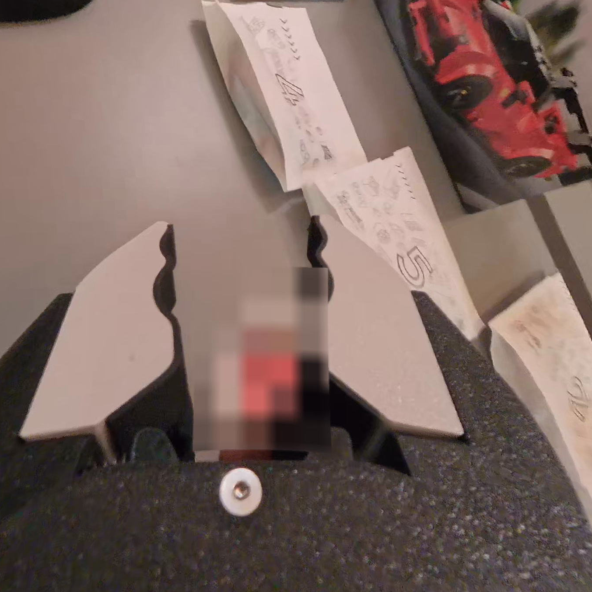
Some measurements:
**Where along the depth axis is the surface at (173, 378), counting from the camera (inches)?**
Its depth is about 2.8 inches.

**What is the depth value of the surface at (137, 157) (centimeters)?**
The depth is 18.0 centimeters.

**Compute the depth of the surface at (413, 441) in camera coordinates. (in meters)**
It's about 0.067 meters away.

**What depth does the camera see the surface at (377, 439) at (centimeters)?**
6.9 centimeters from the camera.

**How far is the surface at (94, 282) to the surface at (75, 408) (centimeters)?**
Roughly 3.8 centimeters.

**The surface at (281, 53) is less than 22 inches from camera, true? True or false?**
true

